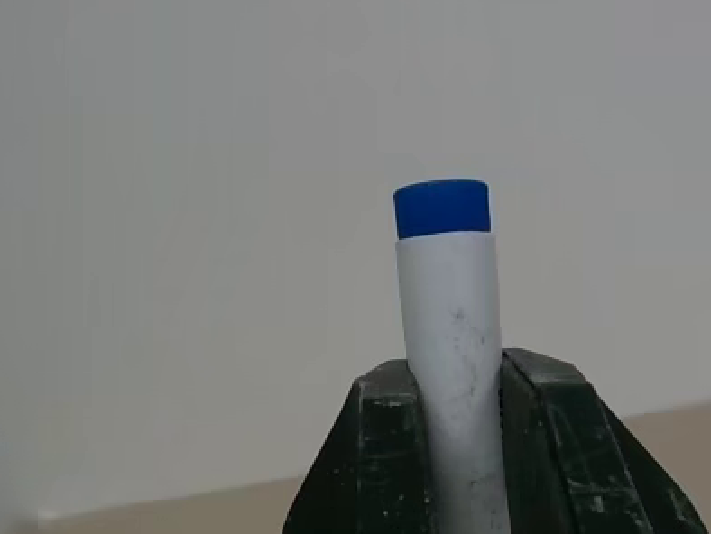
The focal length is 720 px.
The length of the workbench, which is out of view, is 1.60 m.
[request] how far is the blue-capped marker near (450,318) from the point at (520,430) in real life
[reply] Approximately 17 mm.
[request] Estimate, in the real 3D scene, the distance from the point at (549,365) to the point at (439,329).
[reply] I get 14 mm.
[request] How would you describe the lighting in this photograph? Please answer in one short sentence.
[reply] The lighting is dim and rather flat.
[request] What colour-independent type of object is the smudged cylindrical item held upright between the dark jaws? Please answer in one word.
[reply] Marker
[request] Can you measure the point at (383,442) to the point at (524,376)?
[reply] ~21 mm
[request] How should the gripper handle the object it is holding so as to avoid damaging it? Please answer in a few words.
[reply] Grip it firmly without crushing it.
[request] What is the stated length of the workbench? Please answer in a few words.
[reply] 1.60 m
